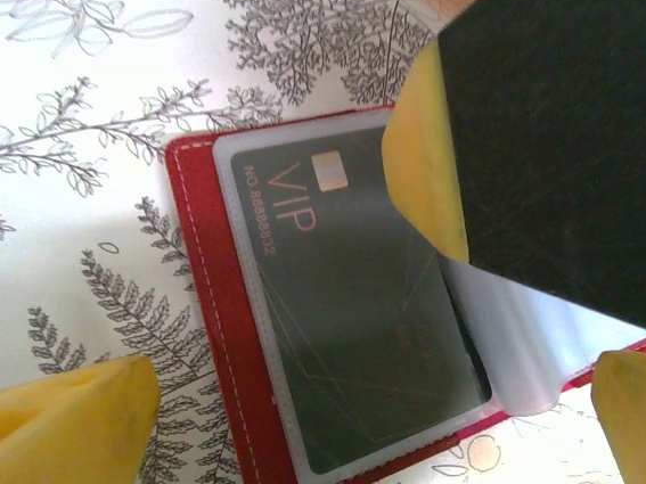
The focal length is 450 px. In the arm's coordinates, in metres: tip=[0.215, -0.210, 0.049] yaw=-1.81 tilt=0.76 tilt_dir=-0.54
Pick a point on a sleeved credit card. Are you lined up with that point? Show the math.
Sleeved credit card: at (376, 380)
Where the gripper would land if lowered vertically: (346, 364)
Error right in the picture: about 0.008 m
Error up in the picture: about -0.004 m
Picture right, in the arm's axes = (cos(yaw), sin(yaw)) = (cos(-1.81), sin(-1.81)) = (-0.237, -0.972)
Picture up, in the arm's axes = (-sin(yaw), cos(yaw)) = (0.972, -0.237)
Move = error right * picture right + error up * picture up = 0.008 * (-0.237, -0.972) + (-0.004) * (0.972, -0.237) = (-0.006, -0.007) m
New position = tip + move = (0.215, -0.210) + (-0.006, -0.007) = (0.209, -0.217) m
Length of the move = sqrt((-0.006)^2 + (-0.007)^2) = 0.009 m
Lined up (within 0.02 m)? 0.009 < 0.02, so yes
